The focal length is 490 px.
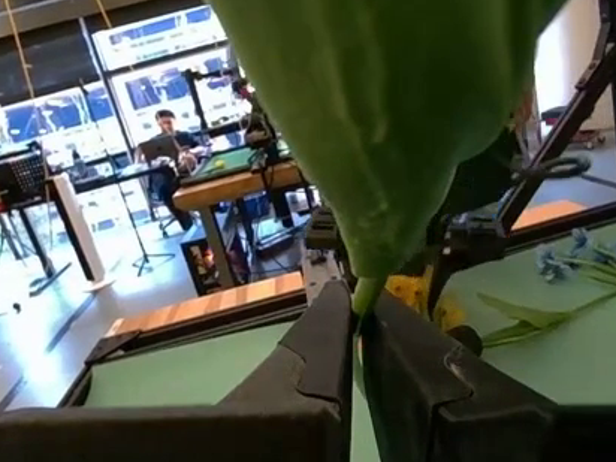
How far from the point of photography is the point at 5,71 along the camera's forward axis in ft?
12.134

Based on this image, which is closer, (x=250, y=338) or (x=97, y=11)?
(x=250, y=338)

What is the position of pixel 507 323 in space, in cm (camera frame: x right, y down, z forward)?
(20.0, 9.3, 48.3)

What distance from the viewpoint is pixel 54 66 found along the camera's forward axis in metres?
3.684

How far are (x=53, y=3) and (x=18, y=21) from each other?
0.297 meters

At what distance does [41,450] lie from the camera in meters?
0.036

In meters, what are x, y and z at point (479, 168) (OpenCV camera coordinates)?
(0.119, -0.044, 0.336)

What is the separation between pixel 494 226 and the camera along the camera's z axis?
426 mm

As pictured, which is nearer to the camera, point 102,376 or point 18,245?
point 102,376

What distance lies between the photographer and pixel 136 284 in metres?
3.410

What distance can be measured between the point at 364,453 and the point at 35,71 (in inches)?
164.52

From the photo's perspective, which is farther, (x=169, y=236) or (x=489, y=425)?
(x=169, y=236)

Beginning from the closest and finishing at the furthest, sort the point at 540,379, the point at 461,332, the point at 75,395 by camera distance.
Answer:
the point at 540,379, the point at 461,332, the point at 75,395

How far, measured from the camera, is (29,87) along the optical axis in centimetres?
366.3

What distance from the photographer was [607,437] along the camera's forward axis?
3.5 cm

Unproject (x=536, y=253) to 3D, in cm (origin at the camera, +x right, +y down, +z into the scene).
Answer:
(28.5, 2.8, 60.1)

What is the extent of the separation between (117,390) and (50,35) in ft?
12.851

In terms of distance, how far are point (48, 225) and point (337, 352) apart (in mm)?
4213

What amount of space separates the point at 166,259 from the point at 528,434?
3.845 meters

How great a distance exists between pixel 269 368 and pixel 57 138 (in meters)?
4.195

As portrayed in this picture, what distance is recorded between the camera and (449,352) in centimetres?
7.2

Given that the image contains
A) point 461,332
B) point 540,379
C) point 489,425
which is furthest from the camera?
point 461,332

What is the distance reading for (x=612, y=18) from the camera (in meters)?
0.533
